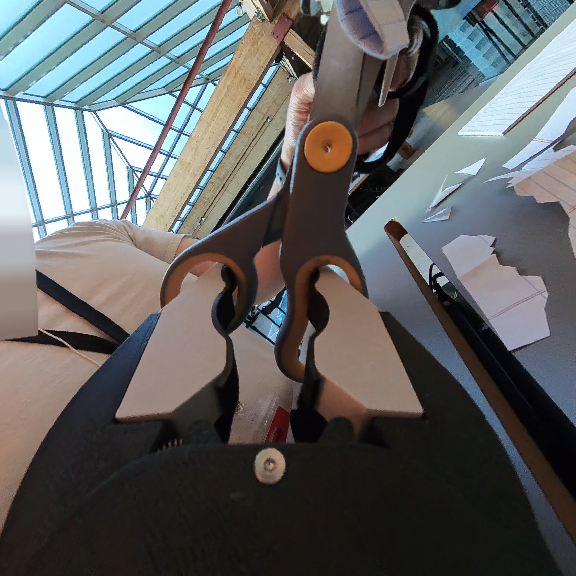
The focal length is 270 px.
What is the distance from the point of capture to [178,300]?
3.81 inches

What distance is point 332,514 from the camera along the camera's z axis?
0.046 metres

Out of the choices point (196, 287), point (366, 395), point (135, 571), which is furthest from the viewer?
point (196, 287)

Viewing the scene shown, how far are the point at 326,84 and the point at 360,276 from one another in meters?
0.077

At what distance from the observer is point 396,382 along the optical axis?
7.2 centimetres

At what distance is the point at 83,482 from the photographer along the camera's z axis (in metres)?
0.051

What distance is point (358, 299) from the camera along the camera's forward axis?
0.329 ft

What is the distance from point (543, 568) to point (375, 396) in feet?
0.110

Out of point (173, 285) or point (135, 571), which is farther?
point (173, 285)

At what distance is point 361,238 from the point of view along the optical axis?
447mm

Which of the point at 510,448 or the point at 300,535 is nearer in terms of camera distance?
the point at 300,535

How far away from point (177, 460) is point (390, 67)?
0.171 m

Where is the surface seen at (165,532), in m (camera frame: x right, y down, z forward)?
(-0.019, 0.038, 0.043)

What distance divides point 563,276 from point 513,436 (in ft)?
0.277

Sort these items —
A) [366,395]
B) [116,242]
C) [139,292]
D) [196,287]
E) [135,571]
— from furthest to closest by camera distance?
[116,242] → [139,292] → [196,287] → [366,395] → [135,571]

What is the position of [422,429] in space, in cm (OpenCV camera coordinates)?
(2.9, 3.1, 6.3)

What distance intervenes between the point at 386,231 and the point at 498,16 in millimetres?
4939

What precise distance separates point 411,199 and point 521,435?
333 millimetres

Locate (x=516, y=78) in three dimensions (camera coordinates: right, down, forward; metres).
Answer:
(0.293, -0.271, 0.352)

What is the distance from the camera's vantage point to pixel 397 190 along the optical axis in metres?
0.456

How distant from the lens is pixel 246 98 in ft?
15.337

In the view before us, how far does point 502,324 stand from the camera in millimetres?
151

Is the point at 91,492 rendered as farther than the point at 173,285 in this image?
No
